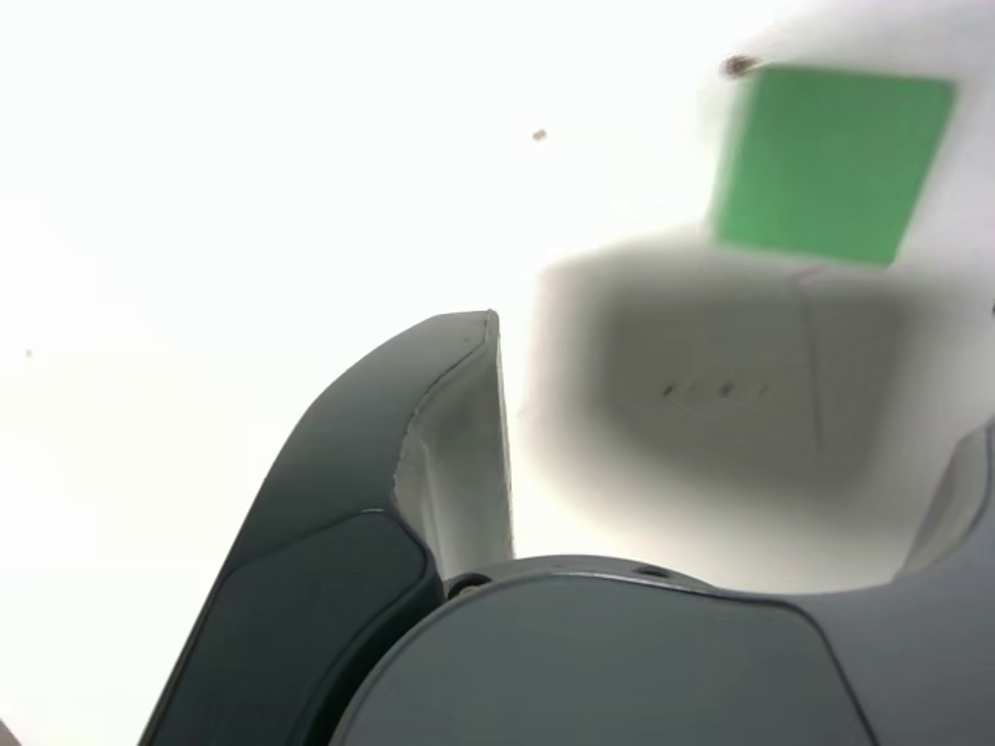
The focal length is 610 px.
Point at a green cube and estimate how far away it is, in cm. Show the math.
Position in the image: (832, 163)
Edge pixels: (728, 145), (926, 175)
Apparent size = sqrt((926 - 728)^2 + (175 - 145)^2) = 200 px
Real size ≈ 4.3 cm
Depth = focal length * real size / apparent size = 610 * 4.3 / 200 = 13.1 cm
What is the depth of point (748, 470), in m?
0.213
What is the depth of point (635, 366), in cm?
20.9
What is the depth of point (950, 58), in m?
0.153
